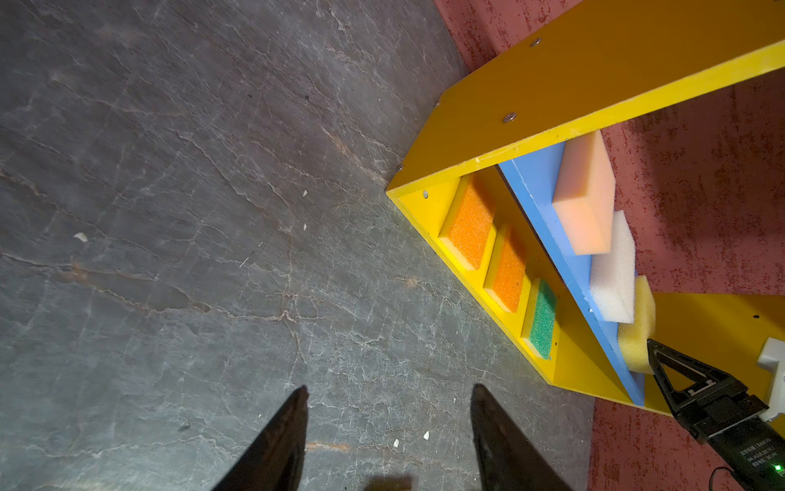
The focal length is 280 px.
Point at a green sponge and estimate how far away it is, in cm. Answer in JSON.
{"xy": [541, 307], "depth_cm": 49.0}
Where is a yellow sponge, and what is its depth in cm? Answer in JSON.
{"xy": [633, 333], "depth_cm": 37.1}
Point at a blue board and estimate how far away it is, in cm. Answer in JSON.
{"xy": [530, 172], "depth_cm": 23.4}
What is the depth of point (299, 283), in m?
0.243
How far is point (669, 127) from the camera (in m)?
0.417
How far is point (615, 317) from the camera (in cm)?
31.9
